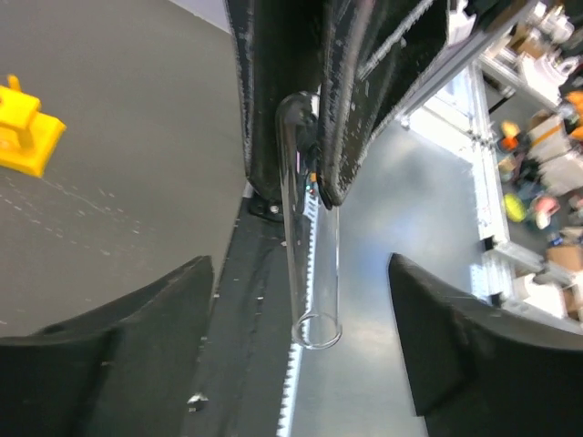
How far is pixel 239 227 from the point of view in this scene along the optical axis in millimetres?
499

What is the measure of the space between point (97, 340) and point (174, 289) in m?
0.038

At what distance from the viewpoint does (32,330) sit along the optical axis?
1.144 feet

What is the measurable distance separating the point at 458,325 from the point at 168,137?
1.641 ft

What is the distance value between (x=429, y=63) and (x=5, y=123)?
381 millimetres

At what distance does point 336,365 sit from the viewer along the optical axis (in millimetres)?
482

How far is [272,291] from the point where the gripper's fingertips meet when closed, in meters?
0.343

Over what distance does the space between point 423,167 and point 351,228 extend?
0.892ft

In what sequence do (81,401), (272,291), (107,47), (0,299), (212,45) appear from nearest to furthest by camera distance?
(81,401) < (0,299) < (272,291) < (107,47) < (212,45)

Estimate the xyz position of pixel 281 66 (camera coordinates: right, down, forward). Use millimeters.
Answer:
(-5, -49, 114)

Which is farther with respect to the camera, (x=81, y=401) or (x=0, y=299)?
(x=0, y=299)

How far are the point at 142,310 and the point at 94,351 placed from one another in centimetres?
2.2

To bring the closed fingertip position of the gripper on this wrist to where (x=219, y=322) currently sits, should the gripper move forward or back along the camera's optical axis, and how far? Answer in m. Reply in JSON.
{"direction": "forward", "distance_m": 0.284}

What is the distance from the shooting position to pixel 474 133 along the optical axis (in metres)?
0.909

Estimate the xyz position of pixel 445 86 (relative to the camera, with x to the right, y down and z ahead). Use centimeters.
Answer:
(39.9, -35.2, 94.2)

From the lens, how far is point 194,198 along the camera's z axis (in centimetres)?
48.6

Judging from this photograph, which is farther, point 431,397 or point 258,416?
point 258,416

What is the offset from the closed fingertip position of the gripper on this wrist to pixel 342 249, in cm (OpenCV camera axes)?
(7.2, 3.0, 41.7)

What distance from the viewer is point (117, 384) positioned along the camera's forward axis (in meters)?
0.073

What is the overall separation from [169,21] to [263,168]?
2.005 feet

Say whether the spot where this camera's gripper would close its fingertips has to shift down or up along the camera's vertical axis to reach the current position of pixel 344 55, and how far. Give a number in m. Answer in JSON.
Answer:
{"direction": "up", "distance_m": 0.062}

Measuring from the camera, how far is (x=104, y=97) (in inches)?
19.08

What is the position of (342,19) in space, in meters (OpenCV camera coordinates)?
(0.012, -0.052, 0.092)

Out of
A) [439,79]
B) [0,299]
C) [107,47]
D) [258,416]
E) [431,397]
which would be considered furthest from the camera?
[439,79]

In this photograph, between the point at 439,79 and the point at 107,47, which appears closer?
the point at 107,47

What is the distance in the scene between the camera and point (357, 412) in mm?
469

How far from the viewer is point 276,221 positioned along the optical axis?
527mm
